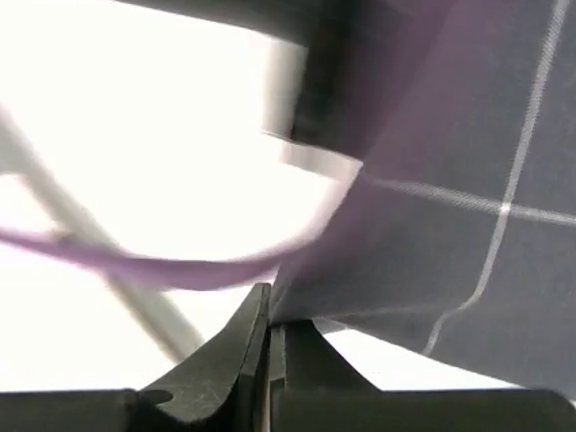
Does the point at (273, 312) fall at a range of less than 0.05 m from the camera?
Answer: nope
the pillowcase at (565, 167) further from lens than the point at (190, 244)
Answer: nope
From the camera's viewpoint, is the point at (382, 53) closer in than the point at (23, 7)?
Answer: yep
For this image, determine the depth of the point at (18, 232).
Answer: I'd say 0.383 m.
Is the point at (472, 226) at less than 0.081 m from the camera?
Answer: nope
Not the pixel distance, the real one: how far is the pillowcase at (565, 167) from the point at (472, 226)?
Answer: About 0.034 m, straight-line.
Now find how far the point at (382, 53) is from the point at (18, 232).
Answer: I get 0.338 m.
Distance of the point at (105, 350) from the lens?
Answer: Close to 0.378 m.
